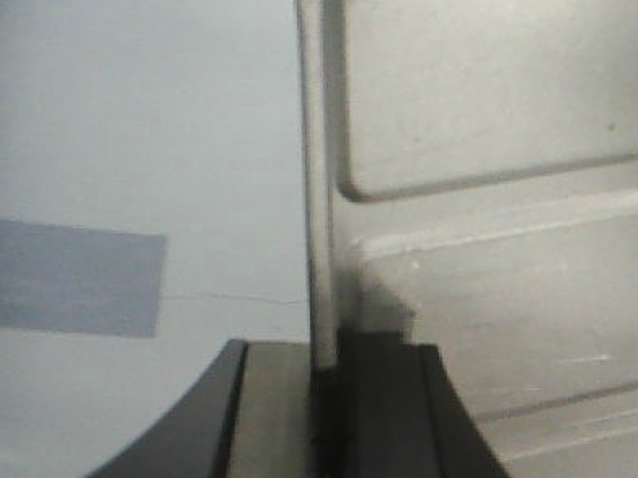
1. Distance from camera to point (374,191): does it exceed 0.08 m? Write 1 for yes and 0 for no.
1
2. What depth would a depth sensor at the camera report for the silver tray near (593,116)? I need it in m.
0.147 m.
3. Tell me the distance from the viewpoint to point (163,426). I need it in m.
0.089 m.
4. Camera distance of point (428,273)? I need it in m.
0.142 m.
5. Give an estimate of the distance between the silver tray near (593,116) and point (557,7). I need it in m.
0.021 m.
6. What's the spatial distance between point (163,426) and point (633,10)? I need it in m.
0.112 m.
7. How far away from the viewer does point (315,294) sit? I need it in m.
0.123 m.
